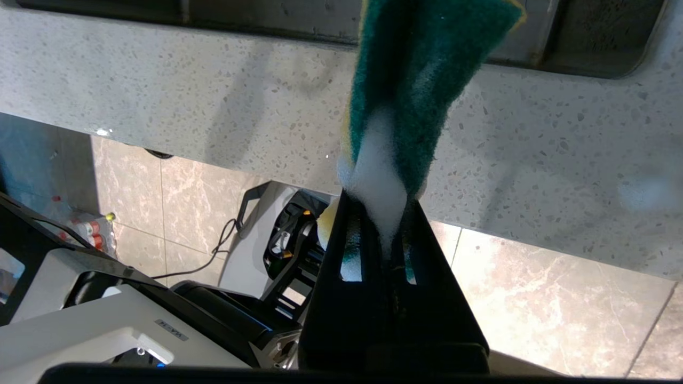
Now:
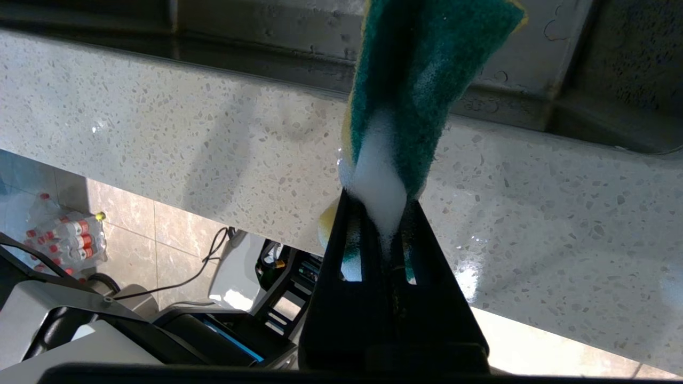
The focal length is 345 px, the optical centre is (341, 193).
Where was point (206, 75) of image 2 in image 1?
[225, 36]
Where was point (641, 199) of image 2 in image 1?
[597, 114]
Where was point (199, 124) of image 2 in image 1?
[218, 82]
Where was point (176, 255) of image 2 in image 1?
[185, 252]
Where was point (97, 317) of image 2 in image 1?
[122, 281]
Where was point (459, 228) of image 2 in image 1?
[447, 155]
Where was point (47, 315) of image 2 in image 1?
[77, 278]
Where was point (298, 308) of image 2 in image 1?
[303, 297]
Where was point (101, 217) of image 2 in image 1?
[111, 218]
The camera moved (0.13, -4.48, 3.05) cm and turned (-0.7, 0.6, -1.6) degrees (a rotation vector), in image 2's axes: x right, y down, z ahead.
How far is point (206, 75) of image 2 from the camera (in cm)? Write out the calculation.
Same point in image 1: (225, 36)
Lens distortion: small
Without the rotation = (225, 36) rotated by (0.7, -0.6, 1.6) degrees = (225, 27)
Shift in y = 27 - 75 = -48 px
Pixels from centre = 27 - 193 = -166 px
Depth = (focal length * move down - pixels from centre * move ahead) / shift = (345 * (-4.48) - (-166) * 3.05) / (-48) = (-1545.6 - (-506.3)) / (-48) = -1039.3 / (-48) = 21.7 cm
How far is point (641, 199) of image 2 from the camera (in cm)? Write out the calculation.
Same point in image 1: (597, 114)
Lens distortion: small
Without the rotation = (597, 114) rotated by (0.7, -0.6, 1.6) degrees = (594, 117)
Shift in y = 117 - 199 = -82 px
Pixels from centre = 117 - 193 = -76 px
Depth = (focal length * move down - pixels from centre * move ahead) / shift = (345 * (-4.48) - (-76) * 3.05) / (-82) = (-1545.6 - (-231.8)) / (-82) = -1313.8 / (-82) = 16.0 cm
